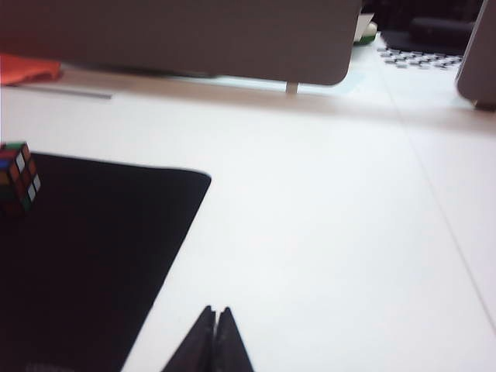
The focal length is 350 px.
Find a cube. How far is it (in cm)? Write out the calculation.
Position in the image: (17, 177)
Endpoints: (20, 142), (20, 213)
Size in the image = 213 - 142 = 71 px
Actual size ≈ 7.2 cm
Depth = focal length · actual size / size in the image = 350 · 7.2 / 71 = 35.5 cm
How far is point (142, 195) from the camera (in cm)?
39.7
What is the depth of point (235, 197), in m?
0.408
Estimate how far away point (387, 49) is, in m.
1.061
